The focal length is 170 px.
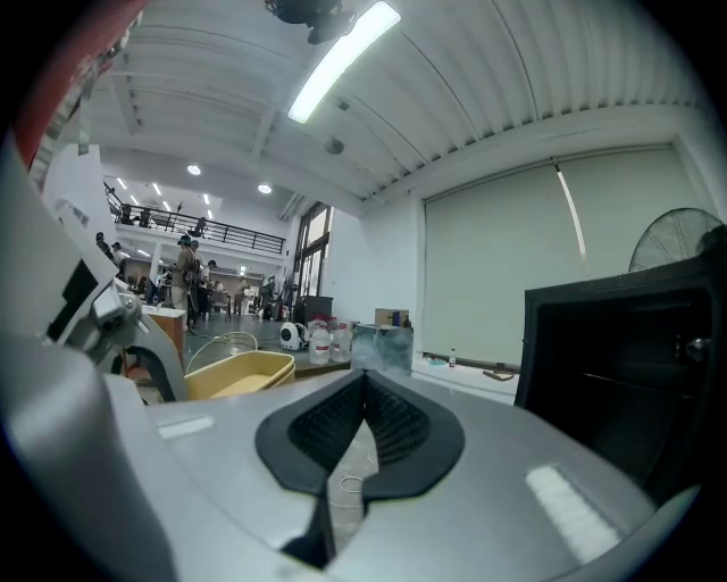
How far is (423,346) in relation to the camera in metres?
2.018

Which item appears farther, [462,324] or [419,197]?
[419,197]

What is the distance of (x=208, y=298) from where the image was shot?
120.41 inches

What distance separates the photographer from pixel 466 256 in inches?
69.38

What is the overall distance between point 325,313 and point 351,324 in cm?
51.4

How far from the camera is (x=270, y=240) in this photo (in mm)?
5671

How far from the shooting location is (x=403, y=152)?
1.832 m

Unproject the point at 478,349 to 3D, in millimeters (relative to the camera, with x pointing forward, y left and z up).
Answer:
(1545, -1182, -666)

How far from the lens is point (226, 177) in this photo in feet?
11.857

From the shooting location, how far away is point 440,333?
1.884m

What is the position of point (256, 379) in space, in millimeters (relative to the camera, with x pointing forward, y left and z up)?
(220, 170, -145)

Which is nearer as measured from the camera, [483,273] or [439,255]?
[483,273]

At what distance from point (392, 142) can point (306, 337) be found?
2904 millimetres

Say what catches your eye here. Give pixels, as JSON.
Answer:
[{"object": "railed mezzanine", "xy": [167, 225]}]

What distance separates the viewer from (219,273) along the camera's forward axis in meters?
4.779

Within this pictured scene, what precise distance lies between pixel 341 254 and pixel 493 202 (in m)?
2.669

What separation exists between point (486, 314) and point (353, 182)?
2550 millimetres

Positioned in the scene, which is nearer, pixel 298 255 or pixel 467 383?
pixel 467 383
